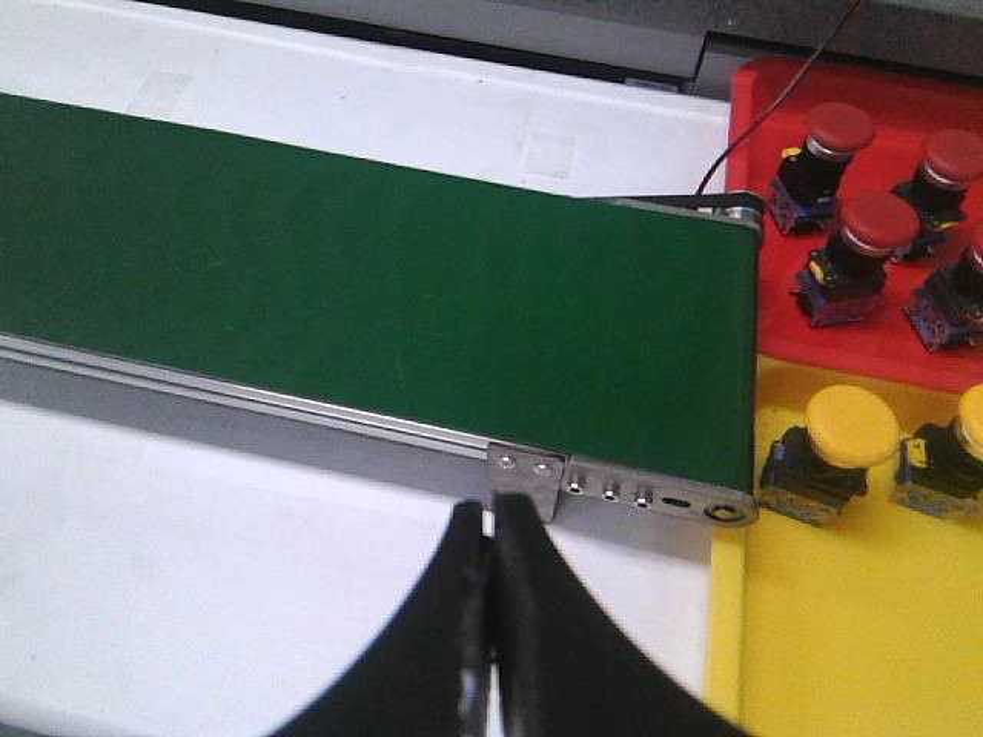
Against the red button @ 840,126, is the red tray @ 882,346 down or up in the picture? down
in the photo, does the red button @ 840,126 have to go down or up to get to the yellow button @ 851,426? down
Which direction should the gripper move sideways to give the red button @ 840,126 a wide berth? left
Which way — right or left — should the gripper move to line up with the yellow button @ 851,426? right
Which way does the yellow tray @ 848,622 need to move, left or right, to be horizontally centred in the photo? left
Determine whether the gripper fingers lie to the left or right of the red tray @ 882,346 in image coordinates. left
